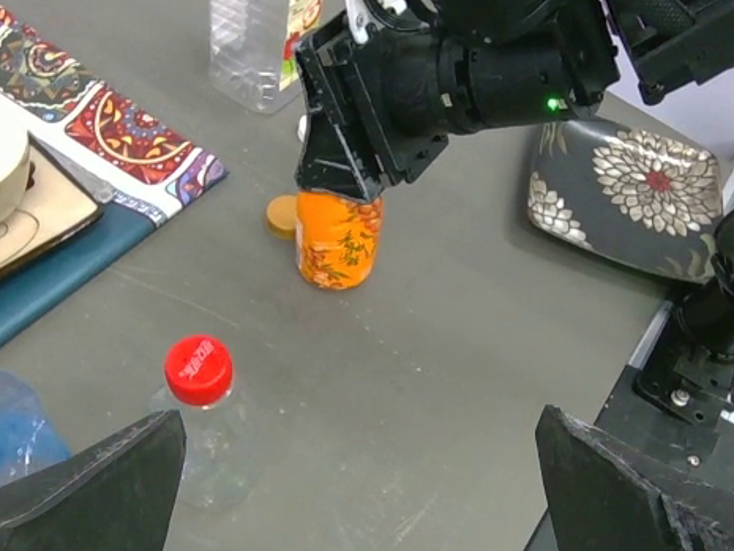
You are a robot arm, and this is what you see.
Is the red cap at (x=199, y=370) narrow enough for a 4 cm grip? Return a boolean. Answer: true
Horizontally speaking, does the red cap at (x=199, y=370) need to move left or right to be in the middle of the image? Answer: right
